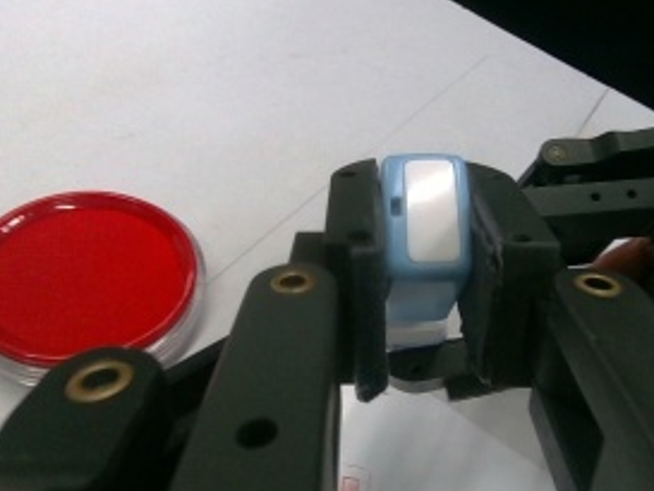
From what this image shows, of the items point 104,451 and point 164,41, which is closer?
point 104,451

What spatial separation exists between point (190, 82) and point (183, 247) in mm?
130

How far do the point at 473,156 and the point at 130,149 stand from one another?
0.191 metres

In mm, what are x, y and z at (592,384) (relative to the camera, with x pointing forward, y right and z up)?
(62, 34, -18)

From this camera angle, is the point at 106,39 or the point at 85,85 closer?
the point at 85,85

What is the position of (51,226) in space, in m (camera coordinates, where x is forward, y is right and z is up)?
(0.203, -0.101, 0.007)

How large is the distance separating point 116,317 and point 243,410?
5.63 inches

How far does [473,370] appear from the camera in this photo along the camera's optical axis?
95mm

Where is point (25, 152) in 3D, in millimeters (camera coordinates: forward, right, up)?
(241, -130, 41)

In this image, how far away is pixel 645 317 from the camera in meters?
0.067

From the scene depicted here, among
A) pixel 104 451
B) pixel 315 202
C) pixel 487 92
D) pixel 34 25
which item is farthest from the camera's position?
pixel 487 92

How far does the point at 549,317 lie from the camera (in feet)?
0.253

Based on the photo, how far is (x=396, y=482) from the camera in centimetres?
18.0

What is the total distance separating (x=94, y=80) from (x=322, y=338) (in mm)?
263

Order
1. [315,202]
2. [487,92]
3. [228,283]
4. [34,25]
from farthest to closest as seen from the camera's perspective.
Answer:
1. [487,92]
2. [34,25]
3. [315,202]
4. [228,283]

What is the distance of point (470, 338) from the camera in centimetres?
9.5

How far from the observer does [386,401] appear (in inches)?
7.85

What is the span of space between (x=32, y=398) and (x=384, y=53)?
0.352 m

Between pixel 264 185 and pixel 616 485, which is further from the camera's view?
pixel 264 185

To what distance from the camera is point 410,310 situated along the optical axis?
10.7 centimetres

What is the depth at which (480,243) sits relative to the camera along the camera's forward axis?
0.090 meters

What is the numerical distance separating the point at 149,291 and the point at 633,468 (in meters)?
0.172

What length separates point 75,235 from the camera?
0.203 m
